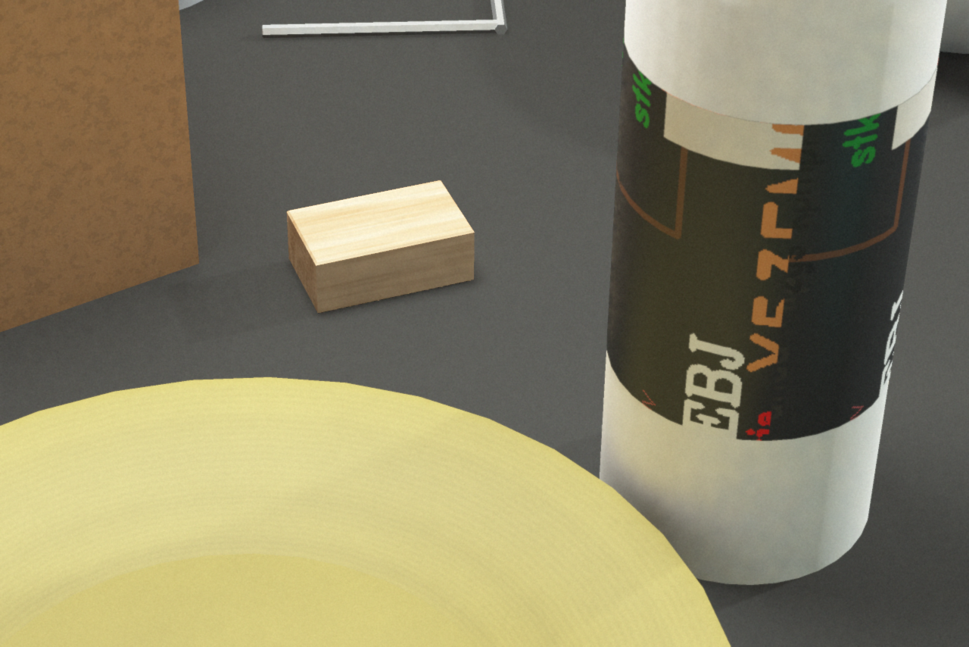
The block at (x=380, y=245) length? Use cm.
4.6 cm
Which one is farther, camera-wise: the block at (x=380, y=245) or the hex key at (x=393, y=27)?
the hex key
